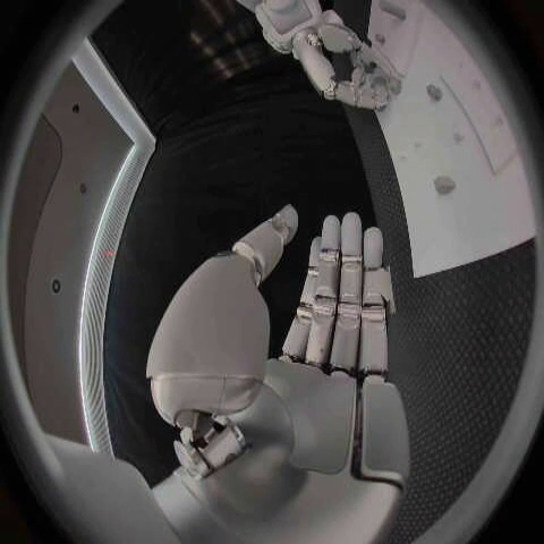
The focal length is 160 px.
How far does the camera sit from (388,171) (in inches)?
8.96

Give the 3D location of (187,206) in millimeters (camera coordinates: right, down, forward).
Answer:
(-534, -320, 834)

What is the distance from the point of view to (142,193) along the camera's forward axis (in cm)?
102.9

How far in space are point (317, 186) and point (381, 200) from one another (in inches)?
16.85

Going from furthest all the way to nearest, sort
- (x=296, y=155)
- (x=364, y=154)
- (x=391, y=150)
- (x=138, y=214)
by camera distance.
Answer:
(x=138, y=214) → (x=296, y=155) → (x=364, y=154) → (x=391, y=150)

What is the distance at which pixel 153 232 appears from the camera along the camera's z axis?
2.858ft

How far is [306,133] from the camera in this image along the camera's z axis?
725mm

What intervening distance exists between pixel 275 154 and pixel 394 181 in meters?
0.68

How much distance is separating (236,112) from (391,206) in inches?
49.55

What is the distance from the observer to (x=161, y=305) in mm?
750

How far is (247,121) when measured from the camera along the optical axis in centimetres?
87.7

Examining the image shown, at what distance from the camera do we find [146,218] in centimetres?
92.9

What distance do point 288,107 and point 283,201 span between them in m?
0.64

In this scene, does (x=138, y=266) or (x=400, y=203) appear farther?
(x=138, y=266)

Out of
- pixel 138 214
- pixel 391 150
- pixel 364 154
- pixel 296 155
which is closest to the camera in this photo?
pixel 391 150

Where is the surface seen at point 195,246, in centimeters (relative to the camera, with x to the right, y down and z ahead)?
(-42.0, -10.7, 75.8)

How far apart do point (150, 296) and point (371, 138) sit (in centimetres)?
119.7

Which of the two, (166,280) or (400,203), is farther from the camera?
(166,280)

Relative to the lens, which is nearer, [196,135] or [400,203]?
[400,203]

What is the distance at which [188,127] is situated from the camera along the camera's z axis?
1074mm

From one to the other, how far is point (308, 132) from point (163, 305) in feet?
3.76

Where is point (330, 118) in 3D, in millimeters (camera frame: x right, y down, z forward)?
(338, -736, 712)

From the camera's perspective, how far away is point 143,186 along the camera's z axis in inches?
41.41
